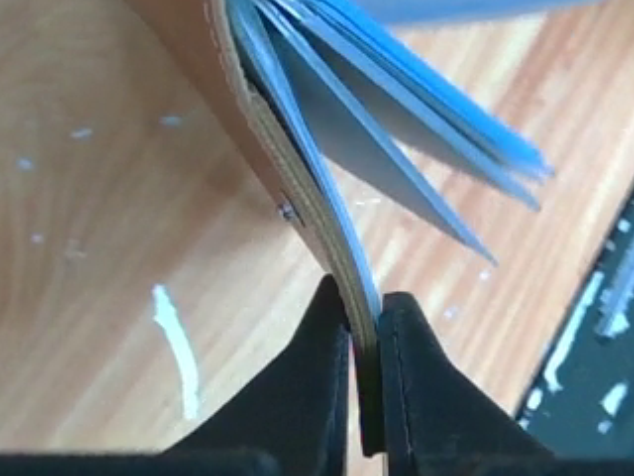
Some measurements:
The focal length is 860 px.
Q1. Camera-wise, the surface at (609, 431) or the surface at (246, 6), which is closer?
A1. the surface at (246, 6)

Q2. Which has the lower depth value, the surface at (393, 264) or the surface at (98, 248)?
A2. the surface at (98, 248)

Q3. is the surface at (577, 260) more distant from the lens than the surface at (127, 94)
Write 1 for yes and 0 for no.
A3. 1

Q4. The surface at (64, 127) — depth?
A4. about 191 millimeters

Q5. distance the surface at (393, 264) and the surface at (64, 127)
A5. about 98 millimeters

